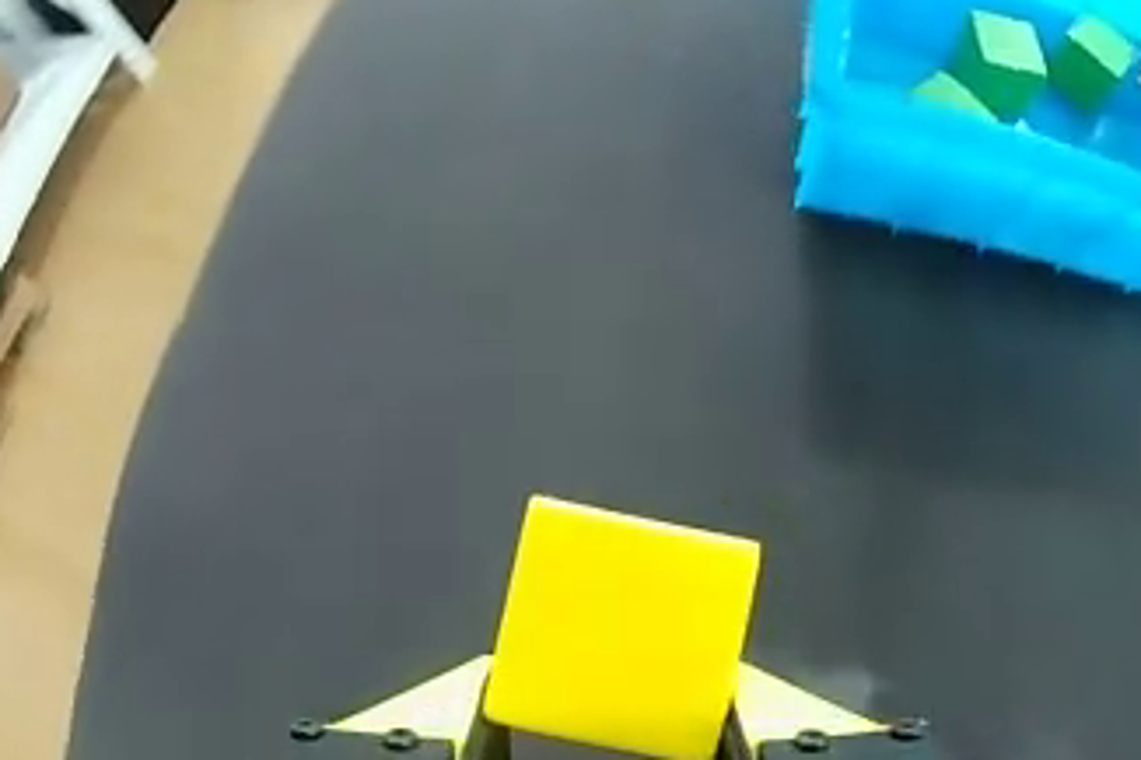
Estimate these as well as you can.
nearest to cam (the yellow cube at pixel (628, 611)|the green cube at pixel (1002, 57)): yellow cube
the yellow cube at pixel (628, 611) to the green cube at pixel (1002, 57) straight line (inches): 10.1
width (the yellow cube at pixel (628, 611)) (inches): 1.2
